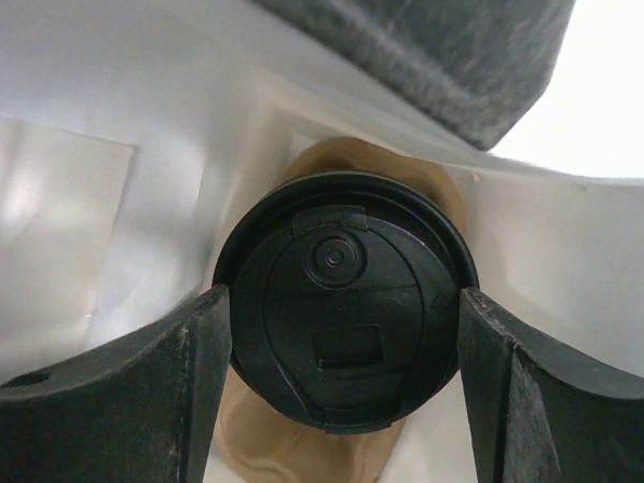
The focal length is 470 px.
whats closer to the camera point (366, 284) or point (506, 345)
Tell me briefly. Point (506, 345) is closer.
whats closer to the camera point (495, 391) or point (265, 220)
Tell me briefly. Point (495, 391) is closer.
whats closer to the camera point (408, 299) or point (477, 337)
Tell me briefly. Point (477, 337) is closer.
